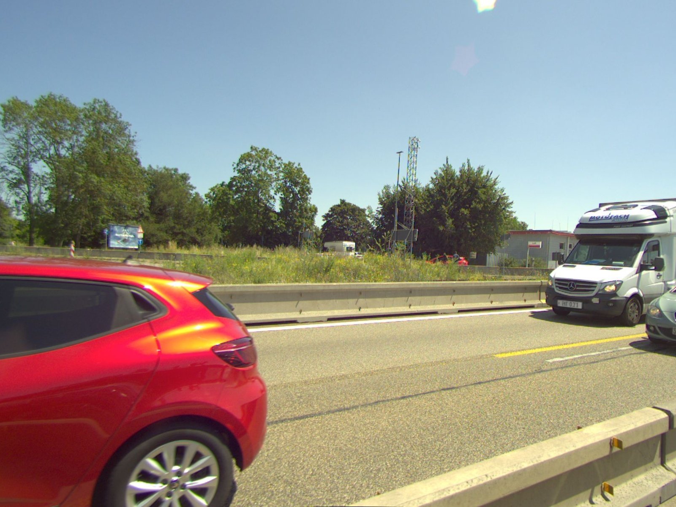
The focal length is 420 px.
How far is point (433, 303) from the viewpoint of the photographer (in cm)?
1085

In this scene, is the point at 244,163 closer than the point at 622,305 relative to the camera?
No

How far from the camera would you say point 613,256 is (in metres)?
10.7

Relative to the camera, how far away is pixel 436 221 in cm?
3444

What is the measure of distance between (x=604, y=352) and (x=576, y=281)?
428 cm

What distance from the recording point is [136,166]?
53067 millimetres

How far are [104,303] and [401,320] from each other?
761cm

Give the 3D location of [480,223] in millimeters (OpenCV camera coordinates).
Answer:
(11889, -2405, 34176)

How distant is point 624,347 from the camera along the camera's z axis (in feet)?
22.9

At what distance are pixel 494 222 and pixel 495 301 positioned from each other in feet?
81.4

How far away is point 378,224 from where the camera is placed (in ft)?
132

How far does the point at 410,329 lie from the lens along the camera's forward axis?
805cm

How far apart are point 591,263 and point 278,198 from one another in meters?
53.1

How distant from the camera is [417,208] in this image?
34.9 metres

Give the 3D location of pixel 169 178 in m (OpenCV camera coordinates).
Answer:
(-26.71, -11.33, 67.13)

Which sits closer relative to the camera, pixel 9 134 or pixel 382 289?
pixel 382 289

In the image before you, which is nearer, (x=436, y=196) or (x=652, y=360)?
(x=652, y=360)

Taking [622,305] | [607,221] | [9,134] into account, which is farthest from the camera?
[9,134]

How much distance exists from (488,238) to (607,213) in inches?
986

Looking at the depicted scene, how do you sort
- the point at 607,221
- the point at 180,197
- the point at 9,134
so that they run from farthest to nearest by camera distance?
1. the point at 180,197
2. the point at 9,134
3. the point at 607,221

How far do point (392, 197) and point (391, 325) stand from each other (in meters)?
31.6

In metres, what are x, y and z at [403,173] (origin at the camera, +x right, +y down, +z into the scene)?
(6.19, -7.19, 38.99)

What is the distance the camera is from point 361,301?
9835mm
